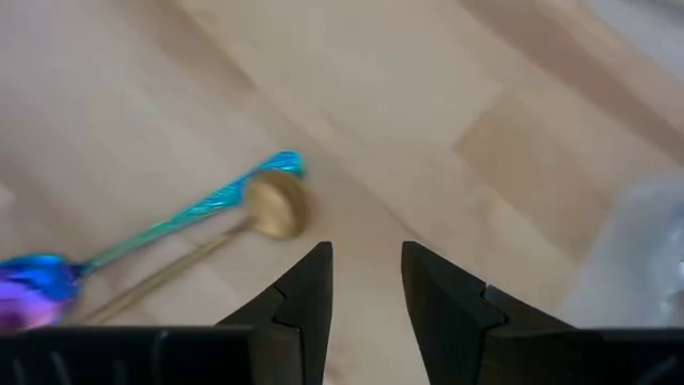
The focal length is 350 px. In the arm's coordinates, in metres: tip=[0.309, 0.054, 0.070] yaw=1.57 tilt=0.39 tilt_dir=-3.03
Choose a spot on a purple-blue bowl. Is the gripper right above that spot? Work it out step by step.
Purple-blue bowl: at (26, 283)
Spot straight below the gripper: (365, 232)
Offset right in the image ≈ -0.175 m
Offset up in the image ≈ -0.027 m
Image right, in the arm's axes = (cos(yaw), sin(yaw)) = (cos(1.57), sin(1.57)) = (0.001, 1.000)
Image up, in the arm's axes = (-sin(yaw), cos(yaw)) = (-1.000, 0.001)
Move = offset right × image right + offset up × image up = -0.175 × (0.001, 1.000) + (-0.027) × (-1.000, 0.001) = (0.027, -0.175) m
New position = tip + move = (0.309, 0.054) + (0.027, -0.175) = (0.336, -0.121) m
Length of the move = √(0.027² + (-0.175)²) = 0.177 m
Lined up (within 0.02 m)? 0.177 ≥ 0.02, so no
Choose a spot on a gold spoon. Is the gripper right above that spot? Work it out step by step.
Gold spoon: at (276, 205)
Spot straight below the gripper: (365, 232)
Offset right in the image ≈ -0.047 m
Offset up in the image ≈ 0.014 m
Image right, in the arm's axes = (cos(yaw), sin(yaw)) = (cos(1.57), sin(1.57)) = (0.001, 1.000)
Image up, in the arm's axes = (-sin(yaw), cos(yaw)) = (-1.000, 0.001)
Move = offset right × image right + offset up × image up = -0.047 × (0.001, 1.000) + 0.014 × (-1.000, 0.001) = (-0.014, -0.047) m
New position = tip + move = (0.309, 0.054) + (-0.014, -0.047) = (0.295, 0.007) m
Length of the move = √((-0.014)² + (-0.047)²) = 0.049 m
Lined up (within 0.02 m)? 0.049 ≥ 0.02, so no
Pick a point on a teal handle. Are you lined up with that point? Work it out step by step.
Teal handle: at (203, 209)
Spot straight below the gripper: (365, 232)
Offset right in the image ≈ -0.089 m
Offset up in the image ≈ 0.012 m
Image right, in the arm's axes = (cos(yaw), sin(yaw)) = (cos(1.57), sin(1.57)) = (0.001, 1.000)
Image up, in the arm's axes = (-sin(yaw), cos(yaw)) = (-1.000, 0.001)
Move = offset right × image right + offset up × image up = -0.089 × (0.001, 1.000) + 0.012 × (-1.000, 0.001) = (-0.012, -0.089) m
New position = tip + move = (0.309, 0.054) + (-0.012, -0.089) = (0.297, -0.035) m
Length of the move = √((-0.012)² + (-0.089)²) = 0.090 m
Lined up (within 0.02 m)? 0.090 ≥ 0.02, so no
